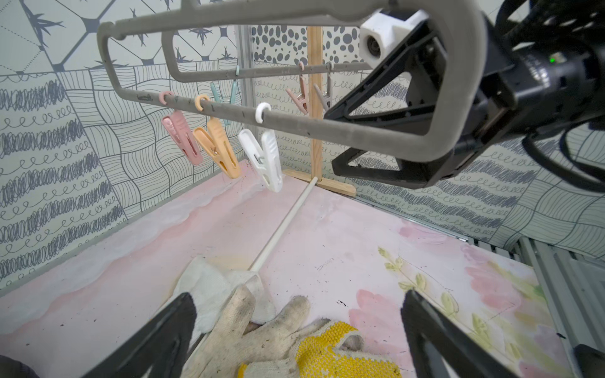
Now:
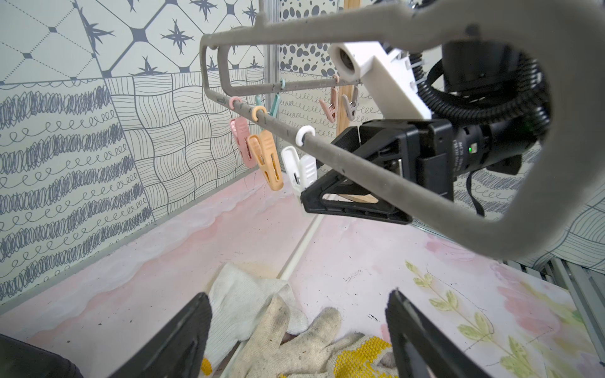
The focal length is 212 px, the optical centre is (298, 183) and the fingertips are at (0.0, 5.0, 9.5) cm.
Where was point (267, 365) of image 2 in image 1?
[228, 355]
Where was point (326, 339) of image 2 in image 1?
[292, 327]
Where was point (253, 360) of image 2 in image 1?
[215, 351]
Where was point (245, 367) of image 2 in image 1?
[205, 358]
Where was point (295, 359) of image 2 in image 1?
[258, 347]
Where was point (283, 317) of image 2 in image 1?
[247, 307]
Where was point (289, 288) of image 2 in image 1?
[257, 279]
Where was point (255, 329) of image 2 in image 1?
[218, 320]
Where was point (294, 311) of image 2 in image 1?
[261, 301]
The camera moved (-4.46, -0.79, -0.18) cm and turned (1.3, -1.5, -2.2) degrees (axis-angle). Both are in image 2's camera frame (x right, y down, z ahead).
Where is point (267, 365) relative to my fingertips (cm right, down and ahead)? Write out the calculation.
In image 1: (228, 355)
Lens distortion: small
Corrected for the turn = (228, 355) rotated by (-1.3, 1.5, 2.2) degrees = (226, 359)
Parallax in x = 226 - 267 = -41 px
Pixels from centre = 226 - 298 = -72 px
Depth = (focal length × move right - pixels from centre × move ahead) / parallax = (212 × (-4.46) - (-72) × (-0.18)) / (-41) = (-945.52 - 12.96) / (-41) = -958.48 / (-41) = 23.4 cm
Right of the camera ≈ -3.3 cm
Down from the camera ≈ 18.8 cm
Offset = (right, down, depth) - fingertips = (-3.3, 18.8, 23.4) - (0.0, 5.0, 9.5) = (-3.3, 13.8, 13.9) cm
Between the fingers? no
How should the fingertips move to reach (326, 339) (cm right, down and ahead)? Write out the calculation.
In image 1: (292, 327)
Lens distortion: small
Corrected for the turn = (292, 327) rotated by (-1.3, 1.5, 2.2) degrees = (292, 334)
Parallax in x = 292 - 326 = -34 px
Pixels from centre = 292 - 298 = -6 px
Depth = (focal length × move right - pixels from centre × move ahead) / parallax = (212 × (-4.46) - (-6) × (-0.18)) / (-34) = (-945.52 - 1.08) / (-34) = -946.6 / (-34) = 27.8 cm
Right of the camera ≈ 3.7 cm
Down from the camera ≈ 19.1 cm
Offset = (right, down, depth) - fingertips = (3.7, 19.1, 27.8) - (0.0, 5.0, 9.5) = (3.7, 14.1, 18.3) cm
Between the fingers? no
